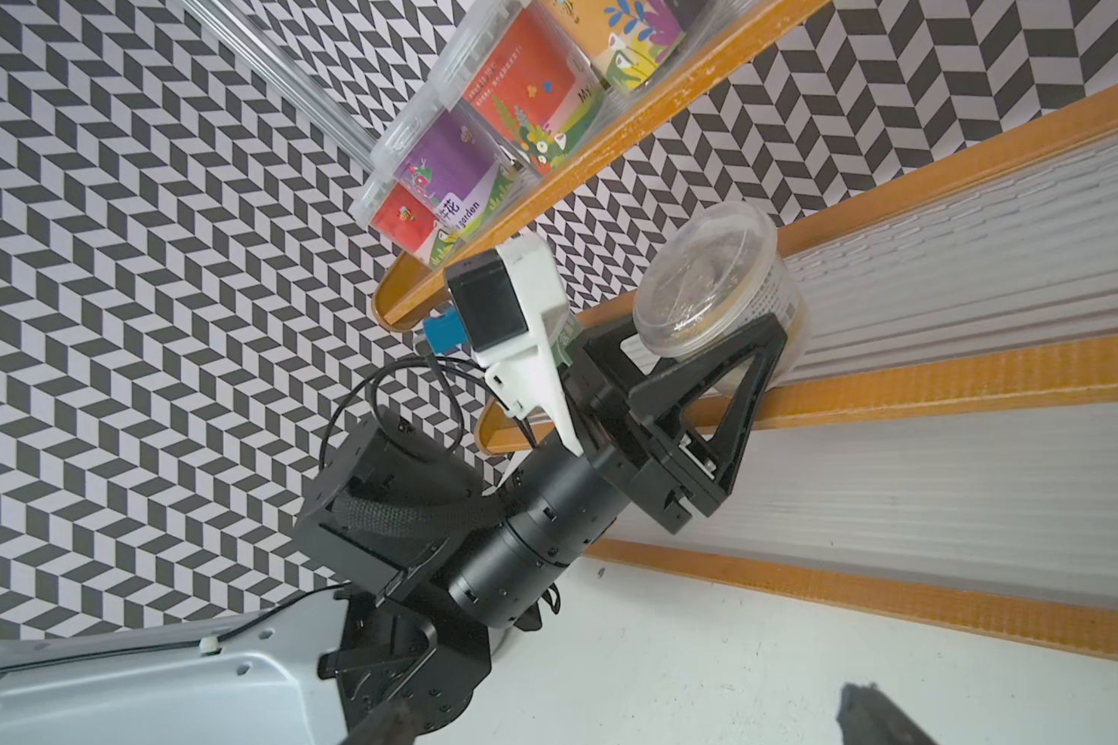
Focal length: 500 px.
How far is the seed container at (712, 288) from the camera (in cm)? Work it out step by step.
Actual size ≈ 8.1 cm
Opposite edges: (648, 267), (804, 303)
Apparent size = √((804 − 648)² + (303 − 267)²) = 160 px
Distance = focal length × actual size / apparent size = 500 × 8.1 / 160 = 25.3 cm
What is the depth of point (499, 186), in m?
0.295
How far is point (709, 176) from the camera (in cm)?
55.2
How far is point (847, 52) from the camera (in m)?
0.406
